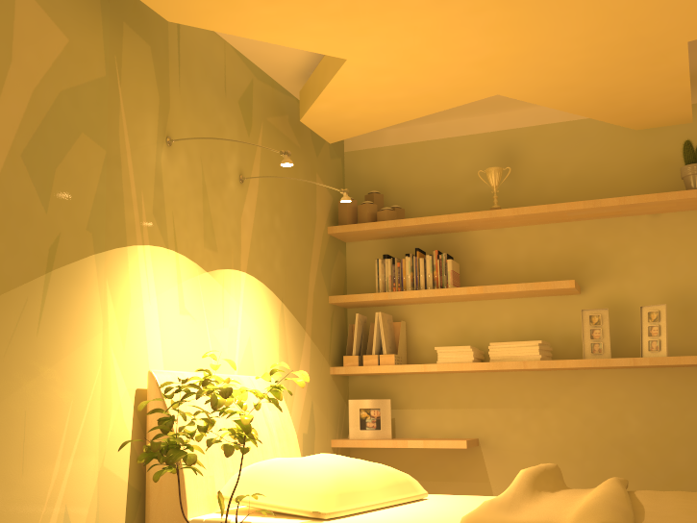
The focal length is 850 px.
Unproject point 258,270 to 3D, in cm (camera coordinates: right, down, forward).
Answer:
(-42, 4, 399)

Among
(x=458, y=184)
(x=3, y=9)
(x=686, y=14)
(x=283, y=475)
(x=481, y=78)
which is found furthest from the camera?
(x=458, y=184)

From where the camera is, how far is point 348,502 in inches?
114

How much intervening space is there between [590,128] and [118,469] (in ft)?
10.4

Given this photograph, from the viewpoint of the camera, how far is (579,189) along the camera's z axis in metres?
4.73

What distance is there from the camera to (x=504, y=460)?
4.64m

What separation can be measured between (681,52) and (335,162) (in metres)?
2.10

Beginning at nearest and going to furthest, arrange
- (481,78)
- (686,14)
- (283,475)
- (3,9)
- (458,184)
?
(3,9)
(283,475)
(686,14)
(481,78)
(458,184)

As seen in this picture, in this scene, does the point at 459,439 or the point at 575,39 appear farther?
the point at 459,439

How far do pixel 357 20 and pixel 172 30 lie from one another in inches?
30.9

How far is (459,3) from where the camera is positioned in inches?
120

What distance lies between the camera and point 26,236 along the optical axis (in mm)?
2505

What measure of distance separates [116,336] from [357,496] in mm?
1004

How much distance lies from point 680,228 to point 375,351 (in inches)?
67.2

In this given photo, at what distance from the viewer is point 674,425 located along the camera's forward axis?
4.39 meters

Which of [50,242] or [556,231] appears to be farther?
[556,231]

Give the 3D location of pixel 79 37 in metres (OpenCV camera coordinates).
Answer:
(-0.90, -0.75, 2.83)

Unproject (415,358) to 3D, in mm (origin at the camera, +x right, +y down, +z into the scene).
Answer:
(383, 553, 4899)

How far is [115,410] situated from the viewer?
2.85m

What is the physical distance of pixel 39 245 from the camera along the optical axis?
2.56 m

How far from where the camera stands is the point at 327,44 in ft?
11.0

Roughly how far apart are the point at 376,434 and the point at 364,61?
2125 millimetres

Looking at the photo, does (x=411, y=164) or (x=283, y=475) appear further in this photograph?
(x=411, y=164)
